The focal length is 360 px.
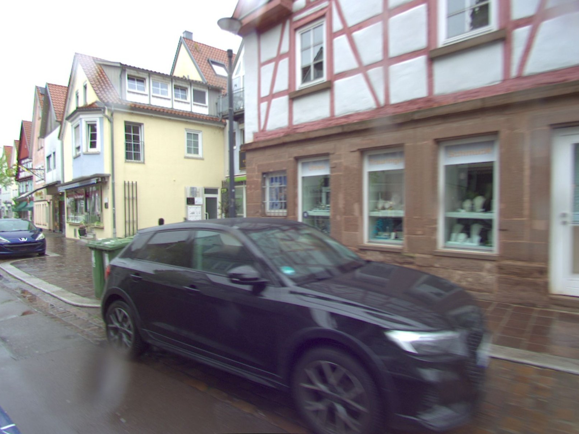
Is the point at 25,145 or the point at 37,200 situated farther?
the point at 25,145

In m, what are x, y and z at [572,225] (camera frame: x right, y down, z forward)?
(3.69, 0.10, 5.00)

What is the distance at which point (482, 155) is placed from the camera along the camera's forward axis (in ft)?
18.5

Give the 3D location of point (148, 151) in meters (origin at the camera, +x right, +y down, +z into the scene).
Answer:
(-6.98, -3.15, 17.36)

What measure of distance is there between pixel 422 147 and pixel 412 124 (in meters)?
0.42

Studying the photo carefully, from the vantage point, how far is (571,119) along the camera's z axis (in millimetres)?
4844

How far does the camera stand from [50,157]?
1060 inches

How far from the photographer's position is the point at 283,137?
7905 mm

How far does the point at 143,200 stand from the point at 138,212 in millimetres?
585

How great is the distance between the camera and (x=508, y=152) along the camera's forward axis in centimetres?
528

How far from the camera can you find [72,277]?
28.3 feet

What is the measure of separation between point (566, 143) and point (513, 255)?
156 centimetres

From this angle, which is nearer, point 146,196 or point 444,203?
point 444,203

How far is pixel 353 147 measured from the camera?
6780mm

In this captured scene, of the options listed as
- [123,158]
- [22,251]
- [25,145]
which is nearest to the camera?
[22,251]

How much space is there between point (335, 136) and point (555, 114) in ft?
11.1

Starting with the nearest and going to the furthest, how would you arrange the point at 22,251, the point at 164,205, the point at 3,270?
the point at 3,270
the point at 22,251
the point at 164,205

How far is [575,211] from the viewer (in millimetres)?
4972

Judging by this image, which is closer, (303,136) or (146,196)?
(303,136)

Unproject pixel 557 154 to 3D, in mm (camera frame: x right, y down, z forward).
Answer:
(3537, -798, 5034)

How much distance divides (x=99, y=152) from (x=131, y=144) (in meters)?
1.49

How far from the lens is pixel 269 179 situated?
338 inches

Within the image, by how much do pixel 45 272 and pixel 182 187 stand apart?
9838 millimetres
